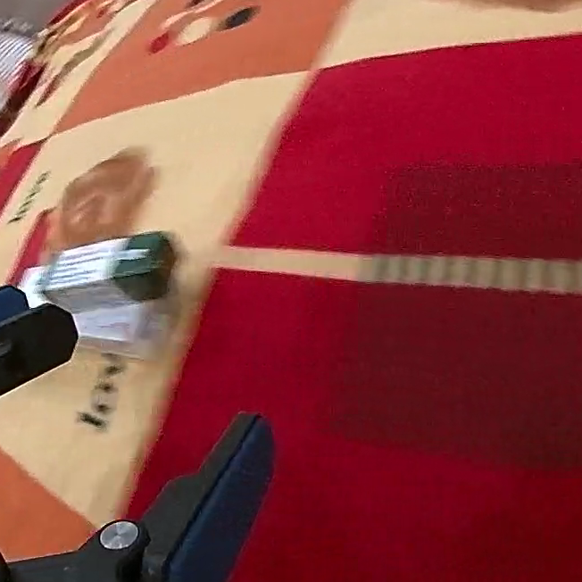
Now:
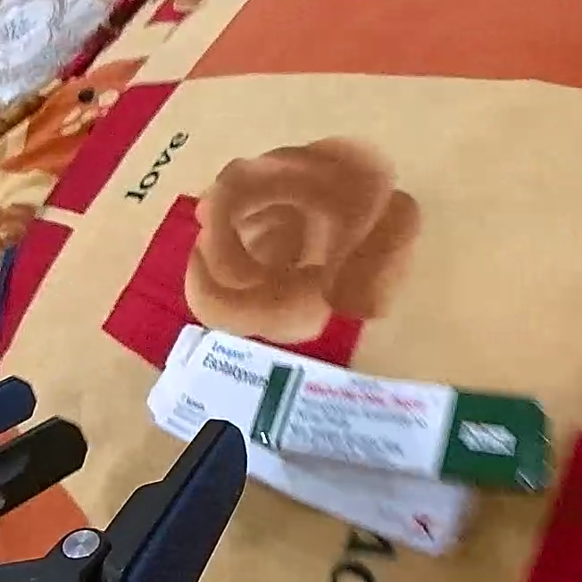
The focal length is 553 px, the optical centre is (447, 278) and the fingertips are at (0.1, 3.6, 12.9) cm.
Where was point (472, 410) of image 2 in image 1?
[132, 245]
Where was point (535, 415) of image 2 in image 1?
[157, 239]
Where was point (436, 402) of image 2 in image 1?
[114, 245]
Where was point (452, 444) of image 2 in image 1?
[116, 263]
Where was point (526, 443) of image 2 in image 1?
[151, 253]
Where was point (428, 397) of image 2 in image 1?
[112, 244]
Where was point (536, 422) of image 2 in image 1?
[157, 242]
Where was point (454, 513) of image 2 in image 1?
[139, 318]
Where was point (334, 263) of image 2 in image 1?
[113, 219]
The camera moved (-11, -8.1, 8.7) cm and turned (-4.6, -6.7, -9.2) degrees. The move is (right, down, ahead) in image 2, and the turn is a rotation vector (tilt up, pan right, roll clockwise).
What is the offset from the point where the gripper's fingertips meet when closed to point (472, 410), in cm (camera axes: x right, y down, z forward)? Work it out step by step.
Match in image 1: (132, 245)
Lens distortion: too large to triangulate
Depth ≈ 12.7 cm
Right of the camera = (x - centre x) · depth / focal length = (472 - 447) · 12.7 / 553 = 0.6 cm
Down from the camera = (y - centre y) · depth / focal length = (410 - 278) · 12.7 / 553 = 3.0 cm
Offset = (right, down, depth) - fingertips = (0.6, 3.0, 12.7) - (0.1, 3.6, 12.9) = (0.5, -0.6, -0.2) cm
Would the fingertips close on that exact spot? yes
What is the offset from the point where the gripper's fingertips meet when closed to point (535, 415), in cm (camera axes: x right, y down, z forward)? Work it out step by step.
Match in image 1: (157, 239)
Lens distortion: too large to triangulate
Depth ≈ 12.4 cm
Right of the camera = (x - centre x) · depth / focal length = (535 - 447) · 12.4 / 553 = 2.0 cm
Down from the camera = (y - centre y) · depth / focal length = (415 - 278) · 12.4 / 553 = 3.1 cm
Offset = (right, down, depth) - fingertips = (2.0, 3.1, 12.4) - (0.1, 3.6, 12.9) = (1.9, -0.5, -0.5) cm
Would the fingertips close on that exact spot? yes
